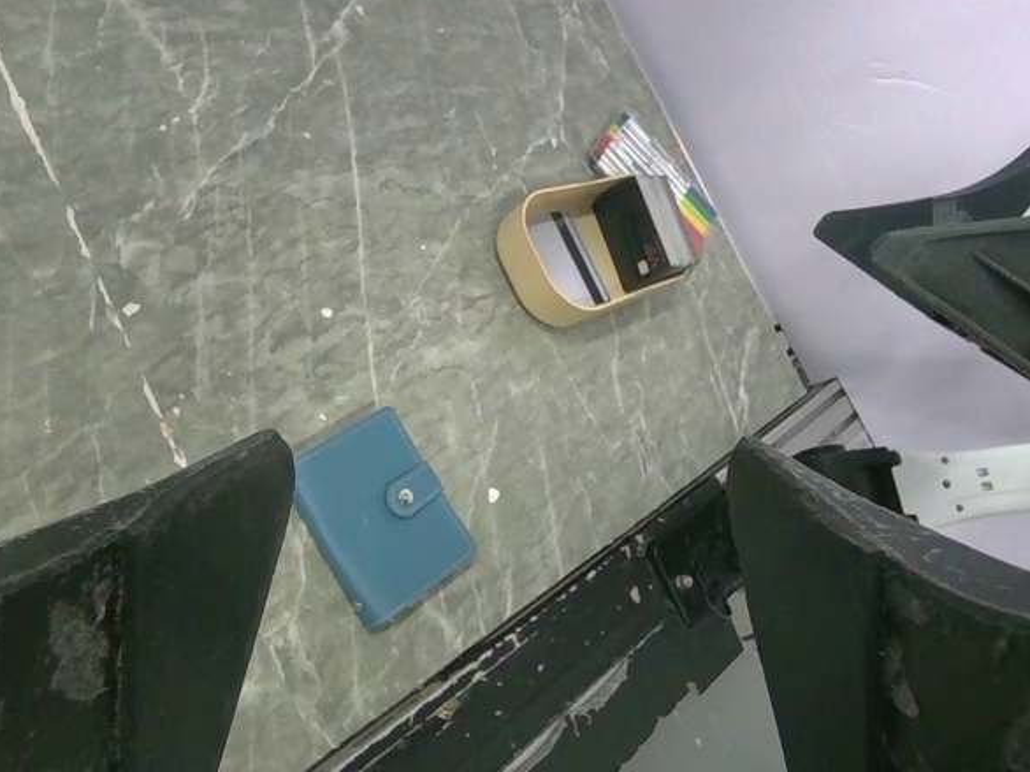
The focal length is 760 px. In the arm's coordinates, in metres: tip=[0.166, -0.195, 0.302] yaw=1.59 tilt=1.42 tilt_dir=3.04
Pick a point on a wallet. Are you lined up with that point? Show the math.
Wallet: pixel (382, 517)
Spot straight below the gripper: (137, 620)
Offset right in the picture ≈ 0.110 m
Offset up in the picture ≈ 0.067 m
Picture right, in the arm's axes = (cos(yaw), sin(yaw)) = (cos(1.59), sin(1.59)) = (-0.019, 1.000)
Picture up, in the arm's axes = (-sin(yaw), cos(yaw)) = (-1.000, -0.019)
Move = offset right * picture right + offset up * picture up = 0.110 * (-0.019, 1.000) + 0.067 * (-1.000, -0.019) = (-0.069, 0.109) m
Target = tip + move = (0.166, -0.195) + (-0.069, 0.109) = (0.097, -0.086) m
Length of the move = sqrt((-0.069)^2 + 0.109^2) = 0.129 m
Lined up (within 0.02 m)? 0.129 >= 0.02, so no
